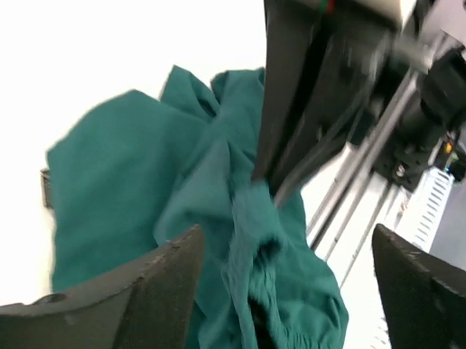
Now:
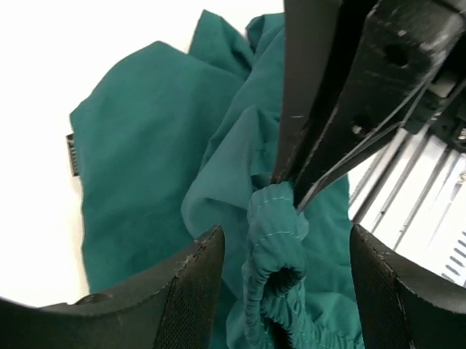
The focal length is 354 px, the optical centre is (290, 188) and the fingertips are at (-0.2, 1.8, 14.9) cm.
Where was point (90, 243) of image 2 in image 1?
[60, 272]
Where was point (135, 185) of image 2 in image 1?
[107, 215]
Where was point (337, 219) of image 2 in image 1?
[297, 245]
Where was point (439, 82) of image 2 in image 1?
[373, 103]
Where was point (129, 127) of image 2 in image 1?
[104, 163]
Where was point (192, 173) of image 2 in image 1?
[161, 204]
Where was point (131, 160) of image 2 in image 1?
[105, 192]
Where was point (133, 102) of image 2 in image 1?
[108, 141]
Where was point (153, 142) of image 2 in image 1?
[127, 177]
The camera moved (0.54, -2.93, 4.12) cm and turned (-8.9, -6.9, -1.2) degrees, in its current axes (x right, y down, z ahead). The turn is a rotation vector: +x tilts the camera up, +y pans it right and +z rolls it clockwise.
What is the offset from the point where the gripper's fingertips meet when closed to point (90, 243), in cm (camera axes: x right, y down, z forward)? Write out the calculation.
In image 1: (60, 272)
Lens distortion: small
With the camera's turn undone = (60, 272) rotated by (8.9, 6.9, 1.2) degrees = (120, 208)
Disparity in y = 208 - 243 = -35 px
Pixels from centre = 208 - 188 = 20 px
Depth = (focal length × move down - pixels from centre × move ahead) / disparity = (354 × (-2.93) - 20 × 4.12) / (-35) = (-1037.22 - 82.4) / (-35) = -1119.62 / (-35) = 32.0 cm
Right of the camera = (x - centre x) × depth / focal length = (90 - 290) × 32.0 / 354 = -18.1 cm
Down from the camera = (y - centre y) × depth / focal length = (243 - 188) × 32.0 / 354 = 5.0 cm
Offset = (right, down, depth) - fingertips = (-18.1, 5.0, 32.0) - (-0.2, 1.8, 14.9) = (-17.9, 3.2, 17.1) cm
Between the fingers? no
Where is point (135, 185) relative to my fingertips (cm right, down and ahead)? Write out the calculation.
In image 1: (107, 215)
Lens distortion: small
With the camera's turn undone = (107, 215) rotated by (8.9, 6.9, 1.2) degrees = (158, 157)
Disparity in y = 157 - 185 = -28 px
Pixels from centre = 157 - 188 = -31 px
Depth = (focal length × move down - pixels from centre × move ahead) / disparity = (354 × (-2.93) - (-31) × 4.12) / (-28) = (-1037.22 - (-127.72)) / (-28) = -909.5 / (-28) = 32.5 cm
Right of the camera = (x - centre x) × depth / focal length = (135 - 290) × 32.5 / 354 = -14.2 cm
Down from the camera = (y - centre y) × depth / focal length = (185 - 188) × 32.5 / 354 = -0.3 cm
Offset = (right, down, depth) - fingertips = (-14.2, -0.3, 32.5) - (-0.2, 1.8, 14.9) = (-14.0, -2.1, 17.6) cm
Between the fingers? no
